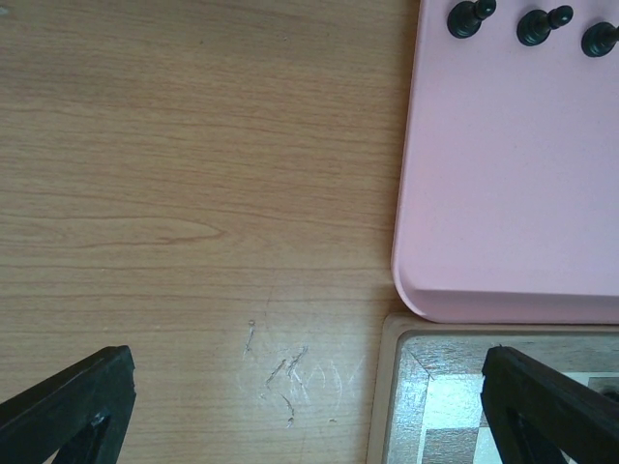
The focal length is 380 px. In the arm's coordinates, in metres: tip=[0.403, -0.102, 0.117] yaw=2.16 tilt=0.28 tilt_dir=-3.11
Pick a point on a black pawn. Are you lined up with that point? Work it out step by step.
Black pawn: at (538, 23)
Where the gripper would land: (278, 262)
Offset right in the image ≈ 0.122 m
Offset up in the image ≈ 0.116 m
Image right, in the arm's axes = (cos(yaw), sin(yaw)) = (cos(2.16), sin(2.16)) = (-0.556, 0.831)
Image up, in the arm's axes = (-sin(yaw), cos(yaw)) = (-0.831, -0.556)
Move = offset right * image right + offset up * image up = 0.122 * (-0.556, 0.831) + 0.116 * (-0.831, -0.556) = (-0.164, 0.037) m
Goal = tip + move = (0.403, -0.102) + (-0.164, 0.037) = (0.239, -0.065) m
Distance to move = sqrt((-0.164)^2 + 0.037^2) = 0.168 m
Lined up (within 0.02 m)? 0.168 >= 0.02, so no
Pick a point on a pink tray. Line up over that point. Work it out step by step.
Pink tray: at (508, 224)
Where the gripper would land: (278, 262)
Offset right in the image ≈ 0.125 m
Offset up in the image ≈ 0.018 m
Image right, in the arm's axes = (cos(yaw), sin(yaw)) = (cos(2.16), sin(2.16)) = (-0.556, 0.831)
Image up, in the arm's axes = (-sin(yaw), cos(yaw)) = (-0.831, -0.556)
Move = offset right * image right + offset up * image up = 0.125 * (-0.556, 0.831) + 0.018 * (-0.831, -0.556) = (-0.084, 0.094) m
Goal = tip + move = (0.403, -0.102) + (-0.084, 0.094) = (0.319, -0.008) m
Distance to move = sqrt((-0.084)^2 + 0.094^2) = 0.126 m
Lined up to begin with (within 0.02 m)? 0.126 >= 0.02, so no
